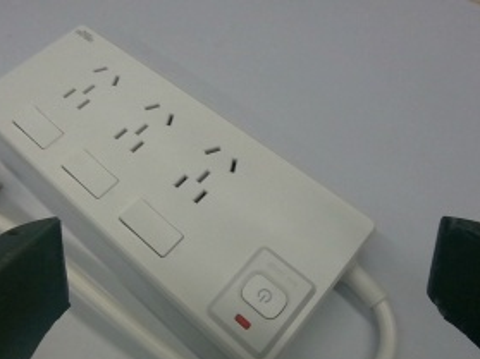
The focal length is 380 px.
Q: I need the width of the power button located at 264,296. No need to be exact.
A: 2 cm
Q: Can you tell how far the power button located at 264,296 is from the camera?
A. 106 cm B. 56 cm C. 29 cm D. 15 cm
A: D
